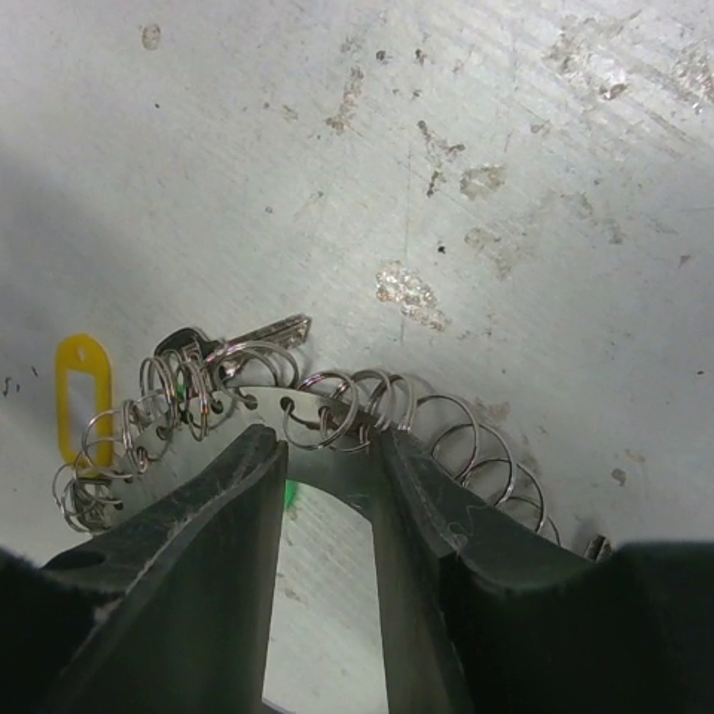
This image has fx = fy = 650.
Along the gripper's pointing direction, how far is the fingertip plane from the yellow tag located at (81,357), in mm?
54 millimeters
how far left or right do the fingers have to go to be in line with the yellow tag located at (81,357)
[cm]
left 8.1 centimeters
